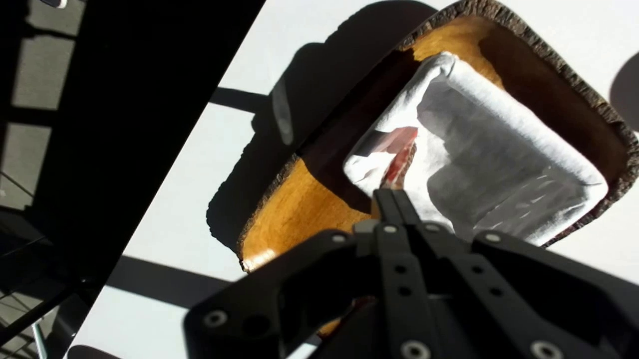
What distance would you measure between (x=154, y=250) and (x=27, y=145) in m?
2.01

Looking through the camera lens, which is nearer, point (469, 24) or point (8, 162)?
point (469, 24)

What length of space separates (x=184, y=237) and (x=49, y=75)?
174.4 cm

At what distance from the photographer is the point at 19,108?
2.01 m

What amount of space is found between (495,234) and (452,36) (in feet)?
0.89

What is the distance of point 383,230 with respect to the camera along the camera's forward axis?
0.424ft

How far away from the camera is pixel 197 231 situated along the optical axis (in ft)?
2.08

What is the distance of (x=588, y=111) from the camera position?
320 millimetres

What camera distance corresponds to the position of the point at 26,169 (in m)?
2.21

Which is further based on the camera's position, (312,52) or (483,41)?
(312,52)

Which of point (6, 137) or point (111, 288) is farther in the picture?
point (6, 137)

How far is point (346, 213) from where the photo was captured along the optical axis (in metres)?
0.49

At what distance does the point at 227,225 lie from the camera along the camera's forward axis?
603 millimetres

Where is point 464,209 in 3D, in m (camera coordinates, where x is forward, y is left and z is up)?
(0.409, -0.159, -0.032)

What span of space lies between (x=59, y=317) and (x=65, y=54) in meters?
2.13

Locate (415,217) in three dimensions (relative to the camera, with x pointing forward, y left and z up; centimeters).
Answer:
(14.4, -3.6, -1.4)

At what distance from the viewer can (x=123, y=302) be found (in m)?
0.82

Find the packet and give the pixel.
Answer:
(400,167)
